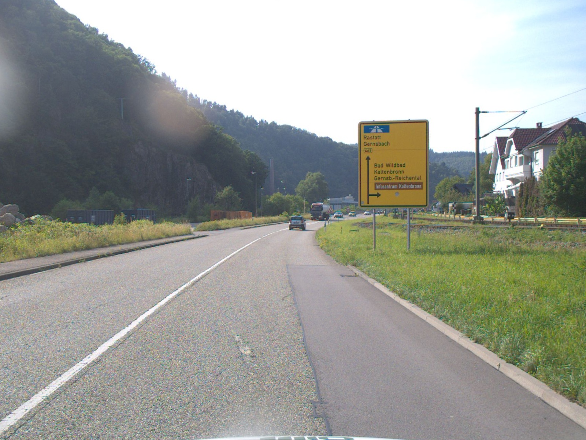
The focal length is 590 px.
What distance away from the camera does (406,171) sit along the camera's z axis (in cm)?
2150

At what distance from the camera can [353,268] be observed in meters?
18.7

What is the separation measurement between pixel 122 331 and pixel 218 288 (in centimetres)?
505

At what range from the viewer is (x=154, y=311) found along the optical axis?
972 cm

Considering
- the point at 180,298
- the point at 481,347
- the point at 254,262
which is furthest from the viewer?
the point at 254,262

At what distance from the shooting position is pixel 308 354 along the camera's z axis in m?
6.94

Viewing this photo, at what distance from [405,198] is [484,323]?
13.9 metres

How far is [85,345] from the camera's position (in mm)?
7134

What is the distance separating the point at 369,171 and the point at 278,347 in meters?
15.1

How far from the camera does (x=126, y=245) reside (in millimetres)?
28044

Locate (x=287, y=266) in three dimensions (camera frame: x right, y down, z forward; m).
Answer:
(-0.17, 1.45, 19.49)

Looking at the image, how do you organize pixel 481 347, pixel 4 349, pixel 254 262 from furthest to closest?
pixel 254 262, pixel 481 347, pixel 4 349

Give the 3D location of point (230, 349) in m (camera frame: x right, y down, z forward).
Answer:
(-0.74, 1.48, 7.03)

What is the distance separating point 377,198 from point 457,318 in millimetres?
13359

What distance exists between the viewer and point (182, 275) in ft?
51.3

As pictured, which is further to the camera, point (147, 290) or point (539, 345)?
point (147, 290)

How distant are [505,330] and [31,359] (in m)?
5.41

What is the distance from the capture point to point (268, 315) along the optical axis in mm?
9415

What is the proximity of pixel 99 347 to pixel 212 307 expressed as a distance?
11.5 ft

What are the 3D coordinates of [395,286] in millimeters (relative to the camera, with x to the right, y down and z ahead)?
(2186, 1349, 12732)

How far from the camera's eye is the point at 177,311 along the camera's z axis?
980cm

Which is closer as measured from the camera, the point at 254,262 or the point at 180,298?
the point at 180,298
